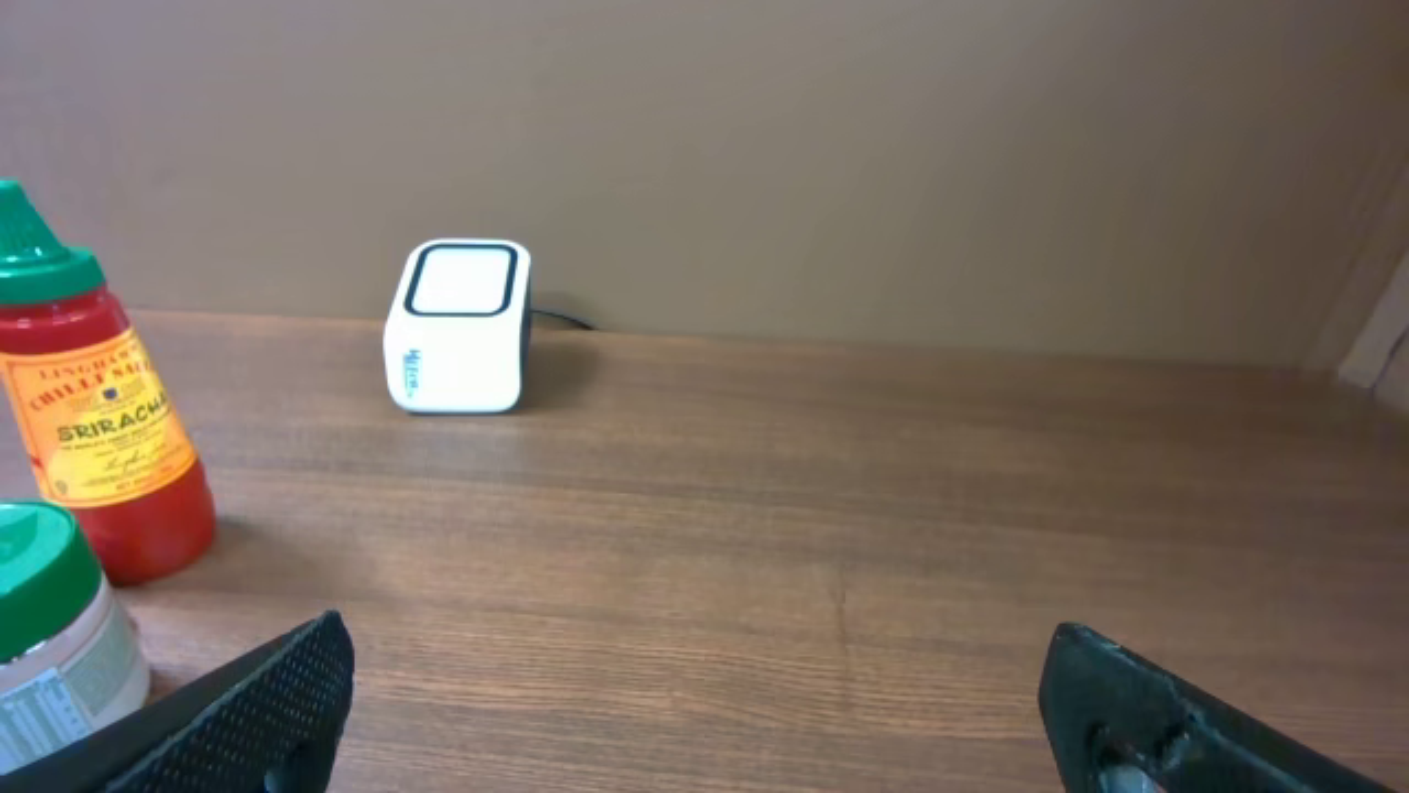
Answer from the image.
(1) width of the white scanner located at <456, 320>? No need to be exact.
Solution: 0.09 m
